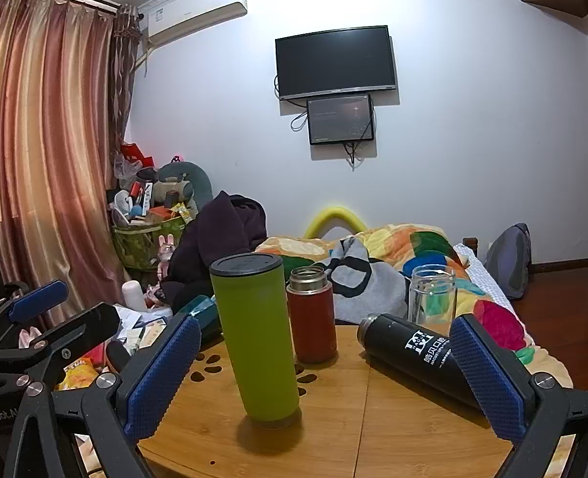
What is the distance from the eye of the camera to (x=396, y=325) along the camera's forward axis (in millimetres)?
348

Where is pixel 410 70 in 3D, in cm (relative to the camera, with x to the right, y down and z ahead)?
(71.0, -106.3, 155.2)

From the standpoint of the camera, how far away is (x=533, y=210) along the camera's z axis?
1556mm

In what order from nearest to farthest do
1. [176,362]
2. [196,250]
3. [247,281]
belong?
[176,362]
[247,281]
[196,250]

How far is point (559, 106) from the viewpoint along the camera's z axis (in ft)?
4.222

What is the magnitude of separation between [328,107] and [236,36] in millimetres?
914

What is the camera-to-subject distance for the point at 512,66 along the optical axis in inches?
52.21

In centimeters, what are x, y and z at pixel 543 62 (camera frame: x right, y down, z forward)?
(169.7, -123.8, 122.7)

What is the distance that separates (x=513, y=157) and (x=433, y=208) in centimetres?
68.4

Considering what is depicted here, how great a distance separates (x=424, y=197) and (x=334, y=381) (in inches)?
66.11

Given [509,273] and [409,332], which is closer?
[409,332]

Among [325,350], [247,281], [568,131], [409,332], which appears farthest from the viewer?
[568,131]

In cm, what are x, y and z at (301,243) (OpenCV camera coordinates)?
(3.0, 1.8, 118.4)

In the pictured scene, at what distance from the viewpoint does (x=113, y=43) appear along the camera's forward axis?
171.0 centimetres

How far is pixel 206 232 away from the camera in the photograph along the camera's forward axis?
1162 millimetres

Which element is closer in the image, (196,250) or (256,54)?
(196,250)

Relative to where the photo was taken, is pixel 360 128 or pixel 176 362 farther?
pixel 360 128

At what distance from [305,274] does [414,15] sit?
1969 mm

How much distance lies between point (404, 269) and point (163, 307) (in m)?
0.916

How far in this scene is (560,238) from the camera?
1.531 meters

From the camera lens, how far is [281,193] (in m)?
2.008

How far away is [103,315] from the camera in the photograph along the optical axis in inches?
4.99

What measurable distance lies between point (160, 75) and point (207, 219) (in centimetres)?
166.6
